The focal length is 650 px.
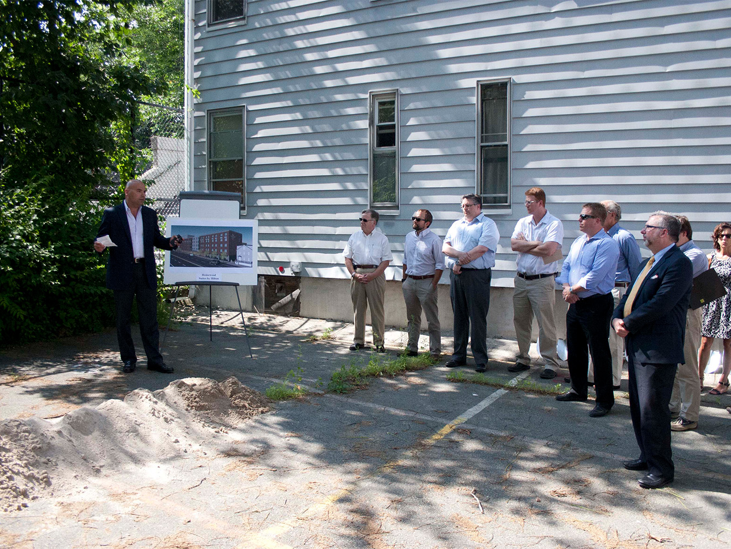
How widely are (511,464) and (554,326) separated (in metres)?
3.19

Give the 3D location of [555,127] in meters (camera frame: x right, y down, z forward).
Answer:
(2.66, -2.06, 9.01)

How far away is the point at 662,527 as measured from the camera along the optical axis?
382 cm

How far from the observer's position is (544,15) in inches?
355

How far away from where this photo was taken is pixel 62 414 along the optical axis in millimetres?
5887

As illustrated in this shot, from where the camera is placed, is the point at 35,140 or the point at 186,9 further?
the point at 186,9

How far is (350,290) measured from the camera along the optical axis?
1010 cm

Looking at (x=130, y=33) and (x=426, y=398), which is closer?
(x=426, y=398)

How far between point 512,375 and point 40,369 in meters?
5.52

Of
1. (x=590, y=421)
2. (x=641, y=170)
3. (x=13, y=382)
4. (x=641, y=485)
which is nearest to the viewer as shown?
(x=641, y=485)

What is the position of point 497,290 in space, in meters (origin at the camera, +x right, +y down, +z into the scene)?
(1.96, 0.23, 9.56)

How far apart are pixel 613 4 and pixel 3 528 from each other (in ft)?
28.7

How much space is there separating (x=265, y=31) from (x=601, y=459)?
31.5ft

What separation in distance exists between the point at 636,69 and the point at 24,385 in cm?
825

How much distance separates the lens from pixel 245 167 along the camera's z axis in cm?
1224

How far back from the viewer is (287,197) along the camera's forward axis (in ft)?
38.5

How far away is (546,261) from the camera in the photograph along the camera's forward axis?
764 cm

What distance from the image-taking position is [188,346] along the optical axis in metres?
9.16

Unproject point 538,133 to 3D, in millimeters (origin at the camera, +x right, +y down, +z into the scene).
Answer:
(2449, -2001, 9133)

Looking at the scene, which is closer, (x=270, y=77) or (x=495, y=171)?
(x=495, y=171)

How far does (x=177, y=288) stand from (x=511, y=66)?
626 centimetres

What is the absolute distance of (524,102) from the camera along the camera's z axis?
30.3 ft

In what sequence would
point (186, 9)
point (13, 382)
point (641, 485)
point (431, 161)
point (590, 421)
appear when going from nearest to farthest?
point (641, 485) → point (590, 421) → point (13, 382) → point (431, 161) → point (186, 9)
